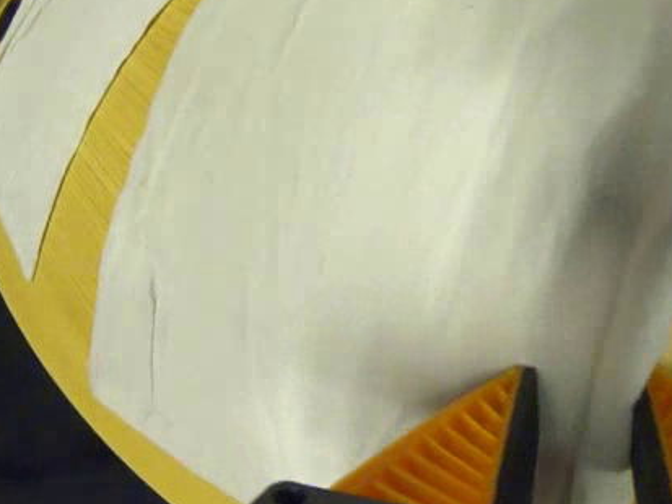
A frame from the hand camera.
Q1. Is pixel <459, 124> further back in the scene than pixel <231, 363>?
A1. no

Q2. Pixel <345, 259> and pixel <514, 147>: which of them is farther from the lens?
A2. pixel <345, 259>

Q3. Measured from the camera, is pixel <418, 114> farther than pixel <526, 408>?
A3. yes

Q4. How far away does pixel <490, 212> sit from the point where this was shot?
A4. approx. 14.1 cm

Q5. what's the real distance pixel <490, 212> to pixel <345, 259>
A5. approx. 4.8 cm

